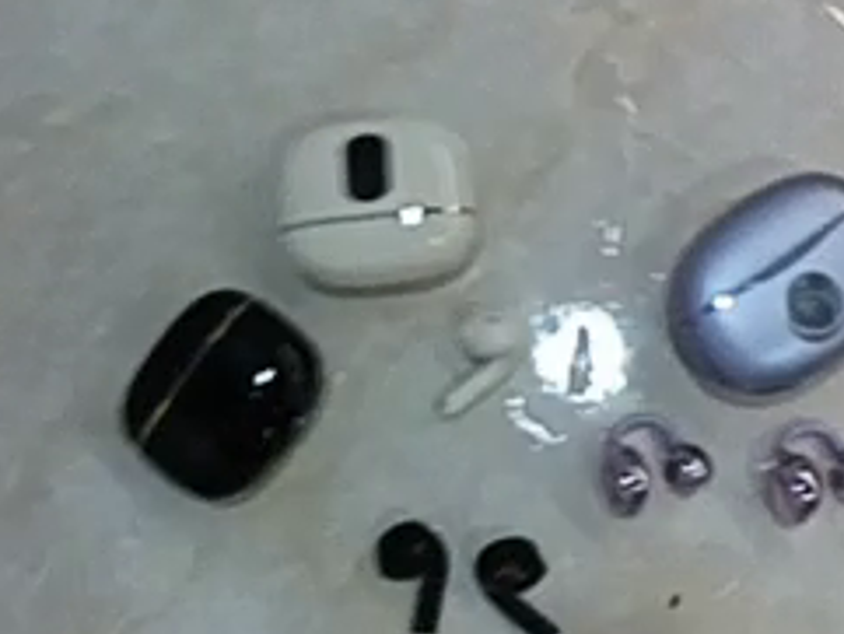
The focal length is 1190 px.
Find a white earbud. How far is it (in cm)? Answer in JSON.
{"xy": [495, 341], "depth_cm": 31.4}
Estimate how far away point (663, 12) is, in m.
0.327
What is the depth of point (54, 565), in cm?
33.4
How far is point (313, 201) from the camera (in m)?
0.313
